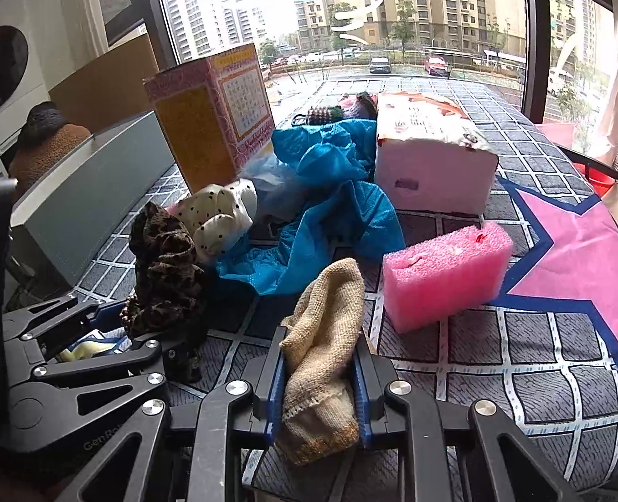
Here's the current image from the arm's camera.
Where in the image can you see a white-and-pink package?
(435, 163)
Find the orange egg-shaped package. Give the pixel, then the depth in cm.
Not found.
If I'm looking through this camera, how far away is the beige knitted sock at pixel (322, 343)? No need to be exact.
10 centimeters.
Tell me the distance from the viewpoint to the point at (527, 210). No need to be exact.
19 centimeters.
Where in the image can you see the pink foam block?
(445, 270)
Quick one: the point at (372, 294) nearer the lens than the point at (497, 201)? Return a boolean.
True
Give the pixel coordinates of the crumpled blue plastic sheet.
(339, 205)
